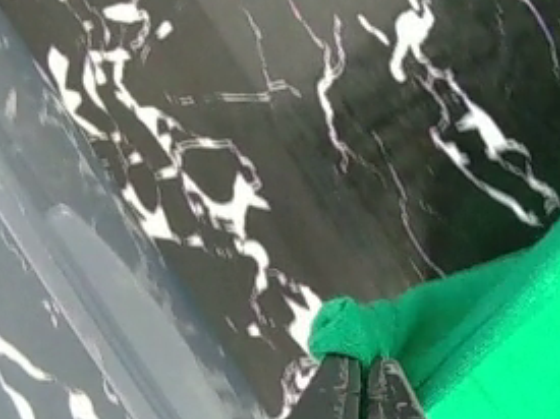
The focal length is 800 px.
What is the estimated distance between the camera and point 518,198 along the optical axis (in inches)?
9.71

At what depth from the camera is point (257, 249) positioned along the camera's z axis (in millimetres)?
283

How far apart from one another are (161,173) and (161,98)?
0.086ft

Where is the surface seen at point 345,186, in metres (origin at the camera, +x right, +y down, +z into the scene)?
(0.022, -0.008, 0.268)

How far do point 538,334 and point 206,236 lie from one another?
12.1 cm

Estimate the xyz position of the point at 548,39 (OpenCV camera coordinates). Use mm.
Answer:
(81, -51, 237)

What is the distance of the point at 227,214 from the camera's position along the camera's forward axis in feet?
0.936

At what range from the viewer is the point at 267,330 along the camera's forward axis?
0.940ft

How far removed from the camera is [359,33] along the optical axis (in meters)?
0.258

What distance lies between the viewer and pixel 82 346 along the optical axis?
0.317m

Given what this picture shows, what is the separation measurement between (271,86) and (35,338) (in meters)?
0.142

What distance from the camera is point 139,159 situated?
0.967 feet

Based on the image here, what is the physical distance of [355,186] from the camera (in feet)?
0.874

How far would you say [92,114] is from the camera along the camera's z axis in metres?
0.299

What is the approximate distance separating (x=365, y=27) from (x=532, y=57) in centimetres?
5.4

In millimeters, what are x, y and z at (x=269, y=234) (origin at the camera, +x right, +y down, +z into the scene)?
(-3, 9, 280)

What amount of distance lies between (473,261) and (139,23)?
0.461 ft
